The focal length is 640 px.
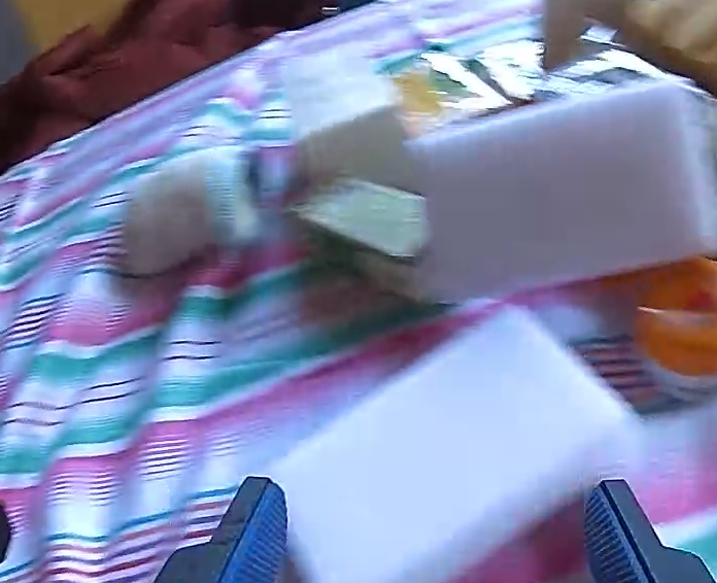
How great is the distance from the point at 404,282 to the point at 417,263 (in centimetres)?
1.5

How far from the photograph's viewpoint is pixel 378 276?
253 mm

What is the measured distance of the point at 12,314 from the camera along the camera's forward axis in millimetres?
340

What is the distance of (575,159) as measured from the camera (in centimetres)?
18.4

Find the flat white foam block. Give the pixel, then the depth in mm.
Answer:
(437, 455), 168 mm

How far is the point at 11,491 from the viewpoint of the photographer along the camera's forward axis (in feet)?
0.767

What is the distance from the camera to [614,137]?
0.178 meters

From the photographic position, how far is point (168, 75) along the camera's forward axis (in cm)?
66.6

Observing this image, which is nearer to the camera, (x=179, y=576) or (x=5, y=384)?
(x=179, y=576)

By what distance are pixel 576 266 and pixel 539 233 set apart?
0.052 ft

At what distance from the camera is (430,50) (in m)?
0.399

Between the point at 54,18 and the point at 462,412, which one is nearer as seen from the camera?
the point at 462,412

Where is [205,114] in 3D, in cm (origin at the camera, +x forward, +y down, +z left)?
(39.4, -11.4, 10.1)

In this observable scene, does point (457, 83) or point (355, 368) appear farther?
point (457, 83)

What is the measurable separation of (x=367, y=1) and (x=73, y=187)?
0.670m

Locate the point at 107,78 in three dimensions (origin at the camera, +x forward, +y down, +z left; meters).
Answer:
(0.628, -0.231, 0.277)

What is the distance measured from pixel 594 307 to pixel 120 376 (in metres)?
0.202

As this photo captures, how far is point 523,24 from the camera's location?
39.5cm
